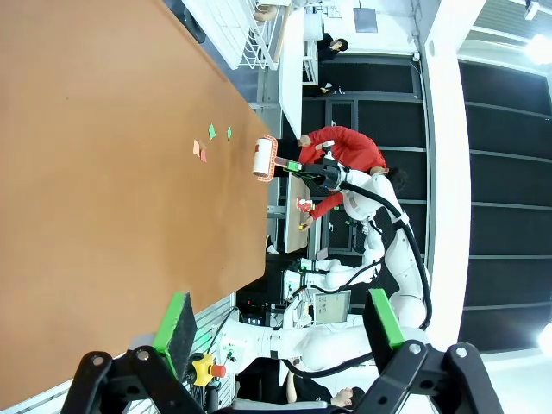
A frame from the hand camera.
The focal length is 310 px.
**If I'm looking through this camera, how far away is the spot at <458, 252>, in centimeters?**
263.6 centimeters or so.

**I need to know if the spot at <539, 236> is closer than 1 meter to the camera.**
no

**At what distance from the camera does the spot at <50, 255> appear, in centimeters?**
Looks like 27.9 centimeters.

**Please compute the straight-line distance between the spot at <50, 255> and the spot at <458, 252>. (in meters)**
About 3.110 meters.

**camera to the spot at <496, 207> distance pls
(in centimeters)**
Its depth is about 263.0 centimeters.

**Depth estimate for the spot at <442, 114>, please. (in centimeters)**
Its depth is about 273.5 centimeters.

